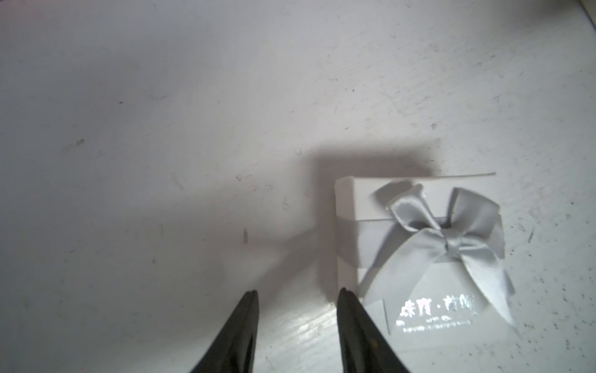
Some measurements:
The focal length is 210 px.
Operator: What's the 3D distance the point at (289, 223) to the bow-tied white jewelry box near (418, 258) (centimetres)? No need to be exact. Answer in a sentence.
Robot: The direct distance between the point at (289, 223) and the bow-tied white jewelry box near (418, 258) works out to 7cm.
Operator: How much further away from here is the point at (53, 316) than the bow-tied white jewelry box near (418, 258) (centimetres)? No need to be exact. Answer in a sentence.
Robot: The depth of the point at (53, 316) exceeds that of the bow-tied white jewelry box near (418, 258) by 2cm.
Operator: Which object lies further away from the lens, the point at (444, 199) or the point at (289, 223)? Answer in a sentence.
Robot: For the point at (444, 199) versus the point at (289, 223), the deeper object is the point at (289, 223).
